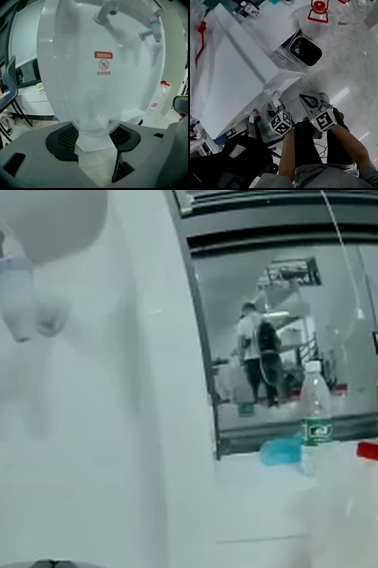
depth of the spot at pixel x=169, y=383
14.7 cm
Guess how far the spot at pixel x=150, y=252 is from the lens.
14.9 cm
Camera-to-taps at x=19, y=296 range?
12.8 cm
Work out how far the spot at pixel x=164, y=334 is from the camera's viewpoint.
14.8 cm
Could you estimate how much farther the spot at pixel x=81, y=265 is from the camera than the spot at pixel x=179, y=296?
2.5 cm
